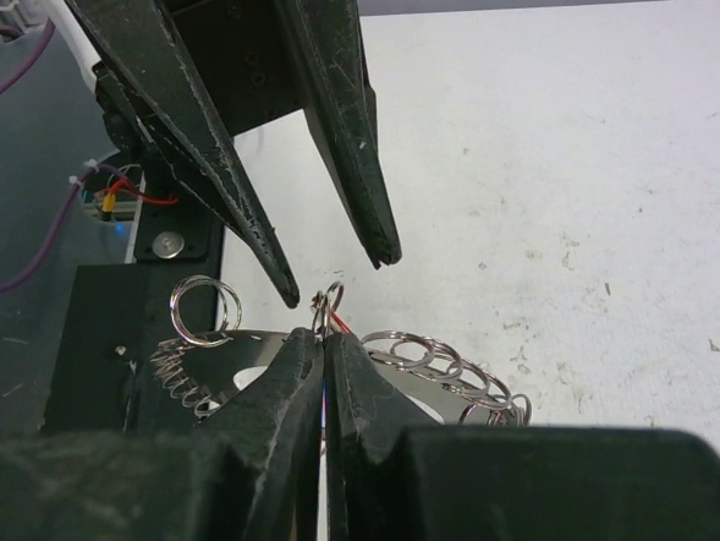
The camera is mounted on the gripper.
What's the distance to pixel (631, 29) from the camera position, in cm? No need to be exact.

65 centimetres

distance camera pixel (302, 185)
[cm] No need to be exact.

54 centimetres

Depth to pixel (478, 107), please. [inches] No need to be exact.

23 inches

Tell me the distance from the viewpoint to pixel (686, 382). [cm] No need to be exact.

44 centimetres

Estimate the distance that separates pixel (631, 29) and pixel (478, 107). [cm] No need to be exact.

23 centimetres

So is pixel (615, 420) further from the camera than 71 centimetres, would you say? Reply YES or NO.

NO

